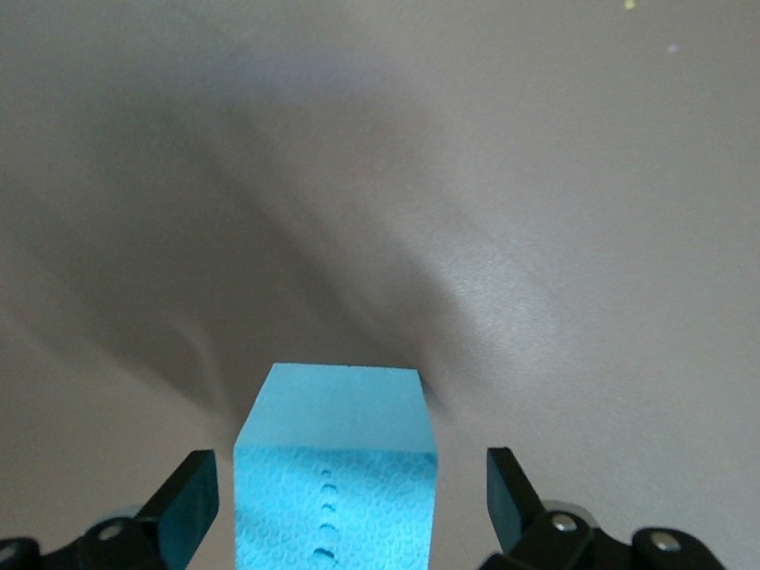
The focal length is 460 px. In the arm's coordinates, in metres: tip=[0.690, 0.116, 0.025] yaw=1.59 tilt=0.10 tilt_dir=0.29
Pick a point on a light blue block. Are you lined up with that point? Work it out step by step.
Light blue block: at (336, 457)
Where the gripper would land: (352, 454)
Gap right in the picture ≈ -0.003 m
Gap up in the picture ≈ 0.021 m
Picture right, in the arm's axes = (cos(yaw), sin(yaw)) = (cos(1.59), sin(1.59)) = (-0.019, 1.000)
Picture up, in the arm's axes = (-sin(yaw), cos(yaw)) = (-1.000, -0.019)
Move = gap right * picture right + gap up * picture up = -0.003 * (-0.019, 1.000) + 0.021 * (-1.000, -0.019) = (-0.021, -0.003) m
New position = tip + move = (0.690, 0.116) + (-0.021, -0.003) = (0.669, 0.113) m
Length of the move = sqrt((-0.021)^2 + (-0.003)^2) = 0.021 m
Lined up (within 0.02 m)? 0.021 >= 0.02, so no
